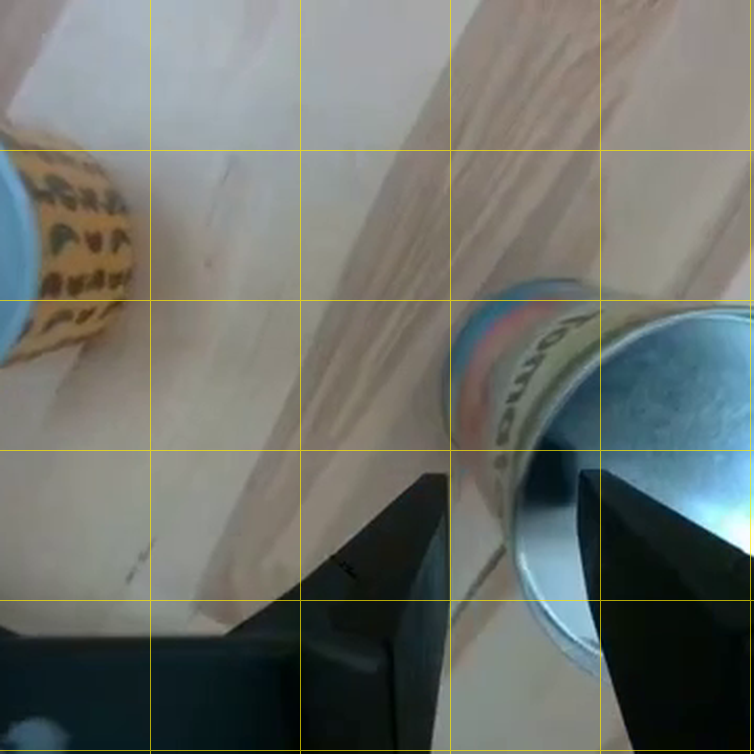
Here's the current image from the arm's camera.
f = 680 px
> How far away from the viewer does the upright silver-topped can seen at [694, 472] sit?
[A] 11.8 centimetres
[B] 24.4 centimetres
[A] 11.8 centimetres
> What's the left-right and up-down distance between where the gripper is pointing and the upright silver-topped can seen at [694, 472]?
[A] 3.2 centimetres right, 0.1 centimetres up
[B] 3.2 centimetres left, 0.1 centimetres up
[A] 3.2 centimetres right, 0.1 centimetres up
